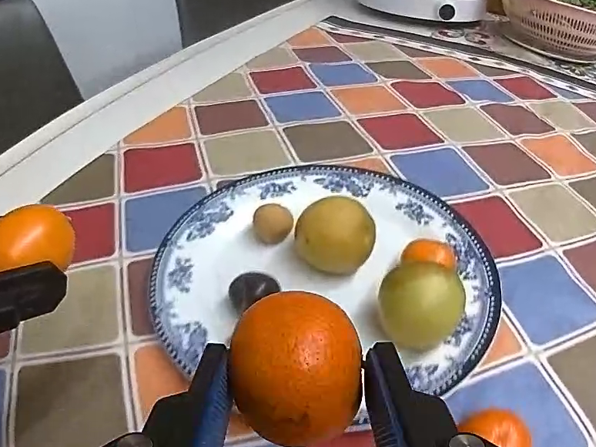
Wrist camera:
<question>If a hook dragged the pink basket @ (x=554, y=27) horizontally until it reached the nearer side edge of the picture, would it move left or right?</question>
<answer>Right</answer>
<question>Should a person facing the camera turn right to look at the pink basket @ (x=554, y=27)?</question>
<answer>No</answer>
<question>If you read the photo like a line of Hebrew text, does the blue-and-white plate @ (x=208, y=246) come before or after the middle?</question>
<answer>After</answer>
